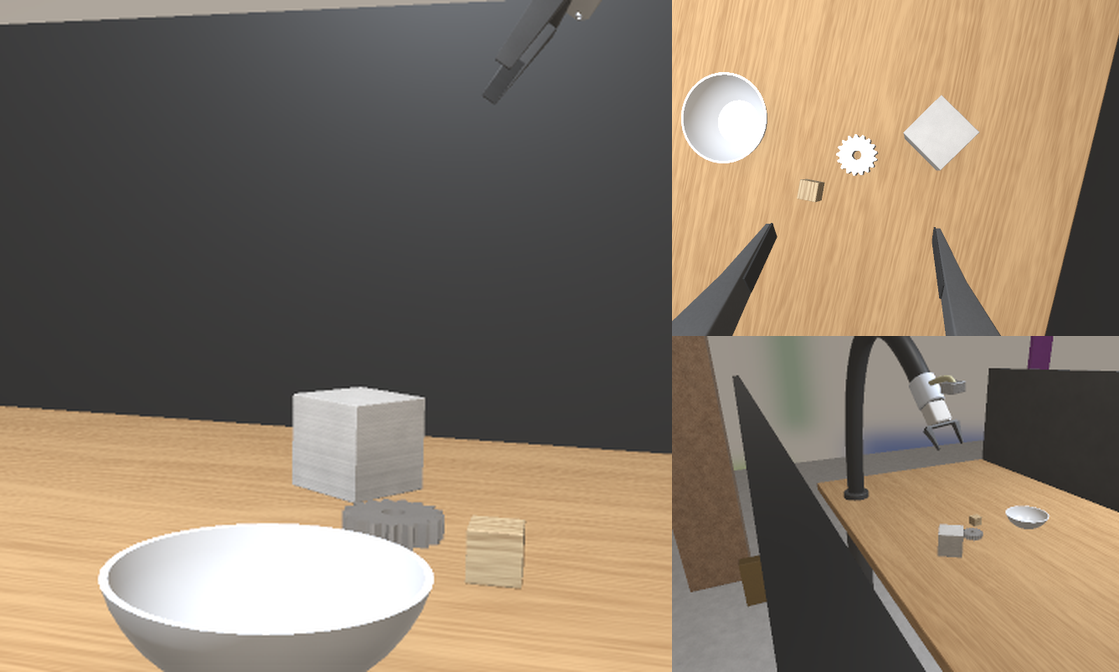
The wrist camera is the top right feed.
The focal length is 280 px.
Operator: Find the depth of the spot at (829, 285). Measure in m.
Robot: It's 0.380 m away.
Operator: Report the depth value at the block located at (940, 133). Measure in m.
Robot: Estimated at 0.315 m.
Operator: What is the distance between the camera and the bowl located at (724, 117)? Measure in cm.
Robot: About 38.9 cm.
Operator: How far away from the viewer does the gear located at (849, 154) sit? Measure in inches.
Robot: 14.5 in from the camera.
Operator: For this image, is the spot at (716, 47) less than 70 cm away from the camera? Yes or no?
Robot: yes
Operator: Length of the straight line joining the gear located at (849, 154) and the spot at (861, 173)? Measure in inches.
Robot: Approximately 1.2 in.
